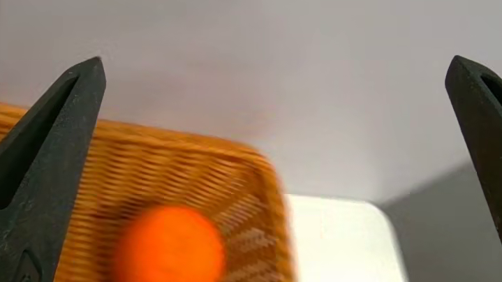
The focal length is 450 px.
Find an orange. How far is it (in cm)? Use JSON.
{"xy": [170, 253], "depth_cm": 28.7}
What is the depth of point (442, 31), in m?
0.28
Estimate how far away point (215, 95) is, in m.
0.31
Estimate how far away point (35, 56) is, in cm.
25.9
